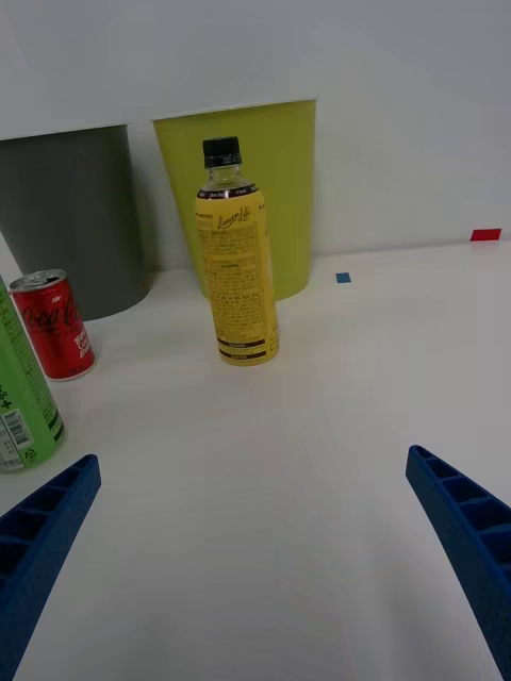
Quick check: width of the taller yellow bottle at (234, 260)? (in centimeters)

roughly 6.4 centimeters

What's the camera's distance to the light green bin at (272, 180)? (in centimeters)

I'd estimate 46.4 centimeters.

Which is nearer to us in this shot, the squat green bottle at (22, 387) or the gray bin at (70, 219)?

The squat green bottle.

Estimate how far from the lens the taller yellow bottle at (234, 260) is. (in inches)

Somewhere near 14.2 inches.

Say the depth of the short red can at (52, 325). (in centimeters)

Depth: 39.9 centimeters.

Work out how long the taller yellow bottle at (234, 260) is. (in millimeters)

Approximately 195 millimeters.

